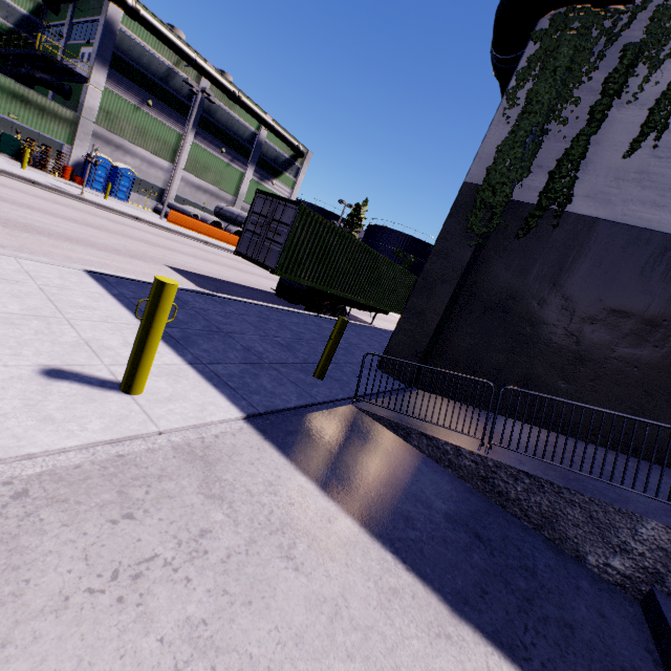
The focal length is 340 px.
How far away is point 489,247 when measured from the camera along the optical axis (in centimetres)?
791

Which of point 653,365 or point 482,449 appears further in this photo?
point 653,365

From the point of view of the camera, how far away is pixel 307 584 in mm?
2217

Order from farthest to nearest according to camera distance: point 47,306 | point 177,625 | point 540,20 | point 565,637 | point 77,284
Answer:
point 540,20
point 77,284
point 47,306
point 565,637
point 177,625

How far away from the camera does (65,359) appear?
3.43 meters

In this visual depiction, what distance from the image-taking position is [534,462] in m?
4.66

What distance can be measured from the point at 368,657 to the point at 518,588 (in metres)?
1.86

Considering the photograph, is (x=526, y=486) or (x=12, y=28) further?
(x=12, y=28)

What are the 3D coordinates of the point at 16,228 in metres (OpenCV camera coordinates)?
(-7.86, -2.65, 8.26)

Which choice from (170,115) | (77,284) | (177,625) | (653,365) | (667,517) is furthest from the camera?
(170,115)

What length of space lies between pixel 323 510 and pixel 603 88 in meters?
9.46

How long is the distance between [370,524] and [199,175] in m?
40.9

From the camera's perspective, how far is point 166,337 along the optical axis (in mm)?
5016

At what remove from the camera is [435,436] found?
4867 millimetres

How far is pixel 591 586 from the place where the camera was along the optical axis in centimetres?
352

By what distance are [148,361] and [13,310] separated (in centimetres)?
209

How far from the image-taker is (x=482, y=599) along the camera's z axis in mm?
2729

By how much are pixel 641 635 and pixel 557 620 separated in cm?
104

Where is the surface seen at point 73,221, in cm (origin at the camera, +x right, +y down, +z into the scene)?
(-947, -412, 1214)

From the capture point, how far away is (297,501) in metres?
2.91

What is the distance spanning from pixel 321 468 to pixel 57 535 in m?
2.19

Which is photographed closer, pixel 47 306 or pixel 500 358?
pixel 47 306

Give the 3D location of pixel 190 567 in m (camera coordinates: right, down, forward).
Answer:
(-0.87, 1.39, 2.01)
